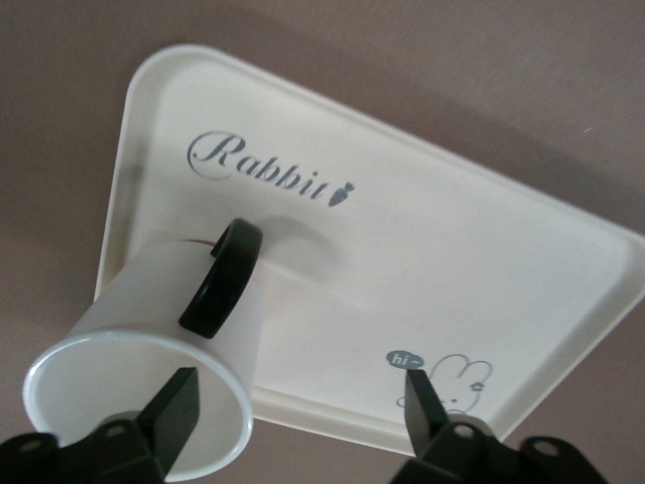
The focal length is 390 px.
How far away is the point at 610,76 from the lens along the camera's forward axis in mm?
186

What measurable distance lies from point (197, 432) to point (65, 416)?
0.06 m

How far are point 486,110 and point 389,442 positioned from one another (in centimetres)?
24.8

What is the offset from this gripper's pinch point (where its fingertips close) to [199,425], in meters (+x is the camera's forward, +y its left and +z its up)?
(0.030, 0.053, -0.027)

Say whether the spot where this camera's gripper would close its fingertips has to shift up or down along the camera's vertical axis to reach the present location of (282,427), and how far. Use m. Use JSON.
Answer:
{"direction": "down", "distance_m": 0.078}

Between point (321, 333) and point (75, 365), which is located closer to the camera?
point (75, 365)

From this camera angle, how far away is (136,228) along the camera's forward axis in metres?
0.22

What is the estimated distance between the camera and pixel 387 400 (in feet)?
0.94

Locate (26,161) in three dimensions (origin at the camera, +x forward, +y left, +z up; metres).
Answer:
(0.201, 0.155, 0.044)

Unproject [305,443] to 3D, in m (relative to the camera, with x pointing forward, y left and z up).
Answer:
(0.311, 0.016, -0.157)

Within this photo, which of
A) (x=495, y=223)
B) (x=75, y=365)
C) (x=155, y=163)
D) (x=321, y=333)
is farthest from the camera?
(x=321, y=333)

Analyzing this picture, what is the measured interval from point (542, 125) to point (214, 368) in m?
0.19

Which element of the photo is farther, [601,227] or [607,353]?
[607,353]

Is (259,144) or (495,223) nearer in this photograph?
(259,144)

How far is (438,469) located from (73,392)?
16.7 cm

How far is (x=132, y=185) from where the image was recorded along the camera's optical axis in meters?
0.20

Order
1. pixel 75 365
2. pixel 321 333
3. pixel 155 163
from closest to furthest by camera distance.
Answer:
pixel 75 365 < pixel 155 163 < pixel 321 333

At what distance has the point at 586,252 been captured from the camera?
231 mm

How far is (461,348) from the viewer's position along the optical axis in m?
0.27

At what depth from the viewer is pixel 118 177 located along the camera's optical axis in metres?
0.20

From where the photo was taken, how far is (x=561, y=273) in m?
0.24

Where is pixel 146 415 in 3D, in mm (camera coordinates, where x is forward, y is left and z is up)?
(117, 54, -51)

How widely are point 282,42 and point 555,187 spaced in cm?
16.2

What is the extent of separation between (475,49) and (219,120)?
0.412ft

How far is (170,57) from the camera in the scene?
173mm

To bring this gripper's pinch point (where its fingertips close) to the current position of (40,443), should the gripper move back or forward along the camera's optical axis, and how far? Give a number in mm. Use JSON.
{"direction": "back", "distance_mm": 64}

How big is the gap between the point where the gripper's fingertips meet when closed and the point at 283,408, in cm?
13.6
